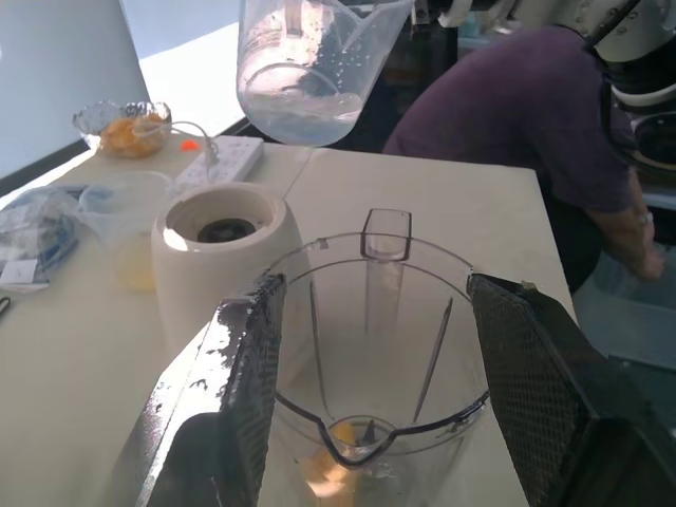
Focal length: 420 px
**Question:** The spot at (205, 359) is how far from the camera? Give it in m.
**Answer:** 0.065 m

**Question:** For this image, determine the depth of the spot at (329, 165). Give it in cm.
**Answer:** 72.0 cm

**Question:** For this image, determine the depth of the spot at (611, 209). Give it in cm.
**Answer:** 78.2 cm

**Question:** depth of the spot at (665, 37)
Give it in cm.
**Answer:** 25.5 cm

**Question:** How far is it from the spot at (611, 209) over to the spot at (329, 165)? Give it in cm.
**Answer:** 54.3 cm

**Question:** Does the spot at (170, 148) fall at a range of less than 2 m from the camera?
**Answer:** yes

